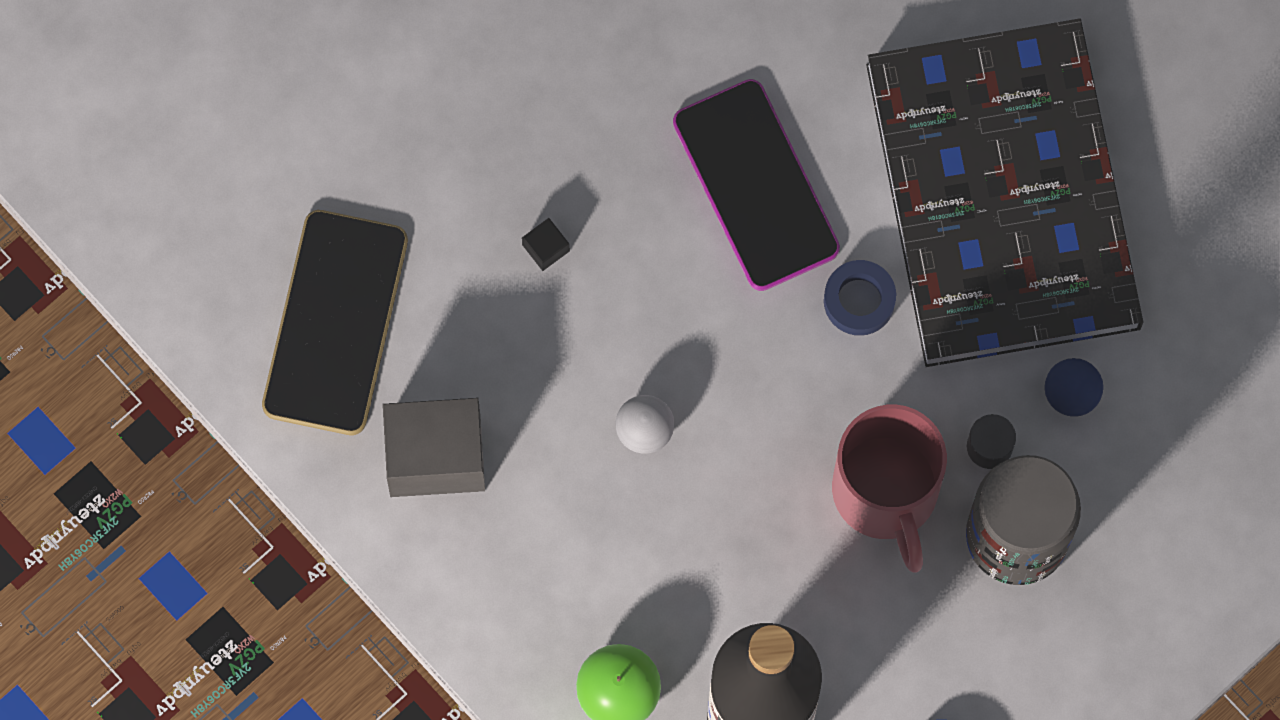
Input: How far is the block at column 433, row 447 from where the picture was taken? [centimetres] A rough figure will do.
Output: It's about 387 cm away.
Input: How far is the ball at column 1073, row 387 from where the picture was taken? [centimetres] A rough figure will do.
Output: Roughly 391 cm from the viewpoint.
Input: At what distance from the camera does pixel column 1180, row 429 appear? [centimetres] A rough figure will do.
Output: Looks like 394 cm.
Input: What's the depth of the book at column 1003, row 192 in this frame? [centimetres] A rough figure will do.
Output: Approximately 396 cm.
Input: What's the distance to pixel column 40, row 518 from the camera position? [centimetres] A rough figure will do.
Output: Depth: 462 cm.
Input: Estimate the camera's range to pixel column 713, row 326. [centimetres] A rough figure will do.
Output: It's about 396 cm away.
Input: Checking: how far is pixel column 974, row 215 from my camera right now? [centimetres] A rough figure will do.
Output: Estimated at 395 cm.
